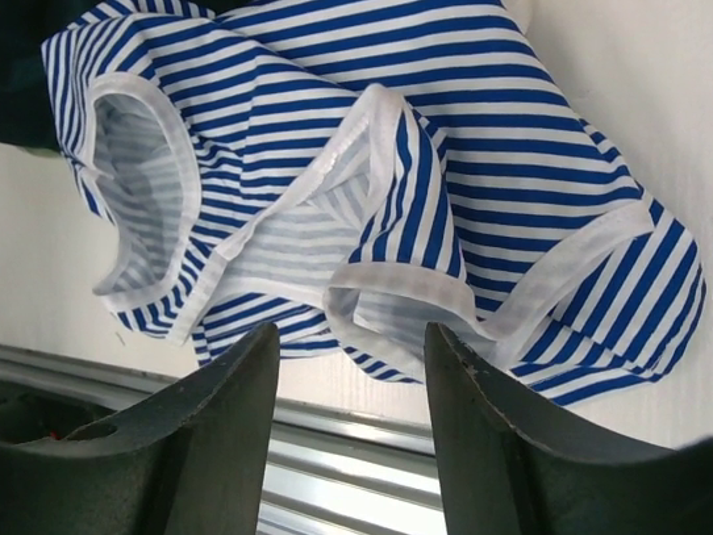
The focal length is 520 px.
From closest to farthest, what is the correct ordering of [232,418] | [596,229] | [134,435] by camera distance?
[134,435], [232,418], [596,229]

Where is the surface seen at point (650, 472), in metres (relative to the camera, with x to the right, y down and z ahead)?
(0.024, 0.017, 0.041)

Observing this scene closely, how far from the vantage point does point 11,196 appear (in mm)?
501

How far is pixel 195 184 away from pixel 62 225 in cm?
21.9

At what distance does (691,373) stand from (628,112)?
4.73 inches

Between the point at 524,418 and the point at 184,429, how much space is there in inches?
2.05

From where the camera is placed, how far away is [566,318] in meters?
0.223

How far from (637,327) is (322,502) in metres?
0.226

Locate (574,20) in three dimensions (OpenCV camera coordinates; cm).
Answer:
(10.2, -11.5, 23.5)

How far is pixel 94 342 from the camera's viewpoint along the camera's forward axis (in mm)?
451

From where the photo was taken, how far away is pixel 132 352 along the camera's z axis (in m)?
0.425

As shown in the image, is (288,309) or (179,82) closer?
(179,82)

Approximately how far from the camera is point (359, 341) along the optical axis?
0.204 meters

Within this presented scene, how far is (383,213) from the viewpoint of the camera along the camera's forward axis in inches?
7.86

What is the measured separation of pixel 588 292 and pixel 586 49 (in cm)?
11.3

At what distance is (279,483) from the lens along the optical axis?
1.163ft

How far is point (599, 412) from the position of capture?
246 mm

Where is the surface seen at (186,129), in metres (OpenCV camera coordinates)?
(-0.091, -0.074, 0.276)

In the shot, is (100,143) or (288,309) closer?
(100,143)

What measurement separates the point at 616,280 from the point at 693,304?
0.104 ft

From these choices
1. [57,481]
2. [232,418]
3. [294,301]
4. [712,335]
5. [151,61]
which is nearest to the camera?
[57,481]

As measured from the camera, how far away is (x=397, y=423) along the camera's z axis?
0.994 ft

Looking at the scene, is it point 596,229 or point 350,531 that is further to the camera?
point 350,531
